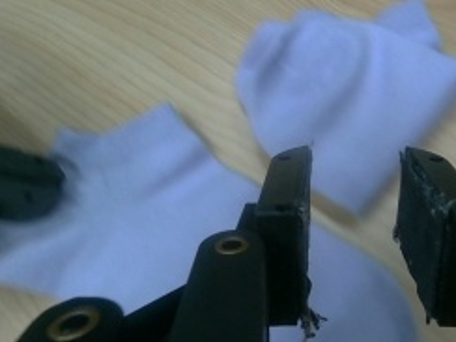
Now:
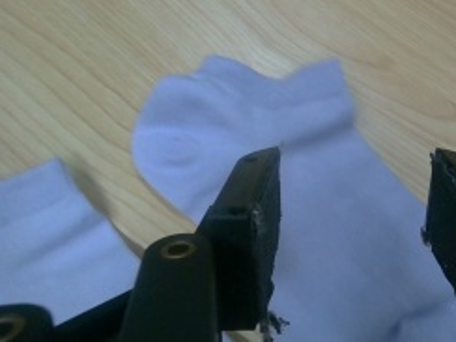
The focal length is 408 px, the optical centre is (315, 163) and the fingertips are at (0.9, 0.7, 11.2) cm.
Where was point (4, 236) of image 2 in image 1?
[127, 174]
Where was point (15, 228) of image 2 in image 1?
[136, 167]
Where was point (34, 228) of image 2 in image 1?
[152, 167]
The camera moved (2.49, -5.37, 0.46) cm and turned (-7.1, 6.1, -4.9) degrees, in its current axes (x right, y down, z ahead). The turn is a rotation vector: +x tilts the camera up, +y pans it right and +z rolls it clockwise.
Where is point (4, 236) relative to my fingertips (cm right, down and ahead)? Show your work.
Same point in image 1: (127, 174)
Lens distortion: small
With the camera's turn undone = (127, 174) rotated by (7.1, -6.1, 4.9) degrees = (72, 103)
Disparity in y = 103 - 236 = -133 px
Pixels from centre = 103 - 163 = -60 px
Depth = (focal length * move down - pixels from centre * move ahead) / disparity = (408 * (-5.37) - (-60) * 0.46) / (-133) = (-2190.96 - (-27.6)) / (-133) = -2163.36 / (-133) = 16.3 cm
Right of the camera ~ -12.6 cm
Down from the camera ~ 2.9 cm
Offset = (right, down, depth) - fingertips = (-12.6, 2.9, 16.3) - (0.9, 0.7, 11.2) = (-13.5, 2.2, 5.1) cm
Between the fingers? no
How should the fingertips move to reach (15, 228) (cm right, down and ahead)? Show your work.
Same point in image 1: (136, 167)
Lens distortion: small
With the camera's turn undone = (136, 167) rotated by (7.1, -6.1, 4.9) degrees = (82, 97)
Disparity in y = 97 - 228 = -131 px
Pixels from centre = 97 - 163 = -66 px
Depth = (focal length * move down - pixels from centre * move ahead) / disparity = (408 * (-5.37) - (-66) * 0.46) / (-131) = (-2190.96 - (-30.36)) / (-131) = -2160.6 / (-131) = 16.5 cm
Right of the camera ~ -12.3 cm
Down from the camera ~ 2.7 cm
Offset = (right, down, depth) - fingertips = (-12.3, 2.7, 16.5) - (0.9, 0.7, 11.2) = (-13.2, 2.0, 5.3) cm
Between the fingers? no
